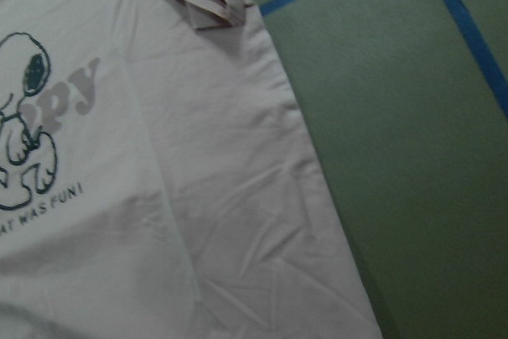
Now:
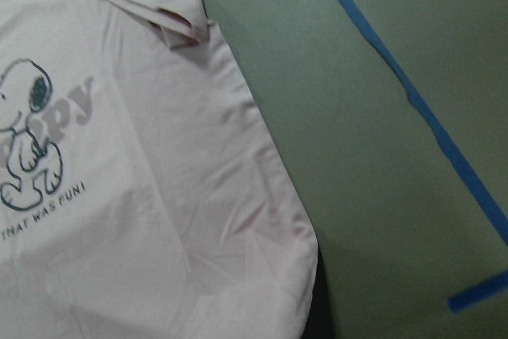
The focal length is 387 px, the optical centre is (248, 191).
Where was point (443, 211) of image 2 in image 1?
out of view
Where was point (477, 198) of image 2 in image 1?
out of view
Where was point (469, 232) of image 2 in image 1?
out of view
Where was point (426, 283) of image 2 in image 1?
out of view
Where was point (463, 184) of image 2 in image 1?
out of view
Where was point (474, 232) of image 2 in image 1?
out of view
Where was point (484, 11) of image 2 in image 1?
out of view
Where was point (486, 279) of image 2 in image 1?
out of view
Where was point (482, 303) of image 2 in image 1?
out of view
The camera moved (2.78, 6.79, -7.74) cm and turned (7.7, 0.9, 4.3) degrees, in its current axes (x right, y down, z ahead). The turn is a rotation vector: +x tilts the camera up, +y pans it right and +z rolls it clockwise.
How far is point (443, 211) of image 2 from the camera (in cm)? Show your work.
Same point in image 1: out of view, so can't triangulate
Estimated depth ≈ 29.4 cm
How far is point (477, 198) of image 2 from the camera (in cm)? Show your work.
Same point in image 1: out of view, so can't triangulate
Estimated depth ≈ 28.9 cm
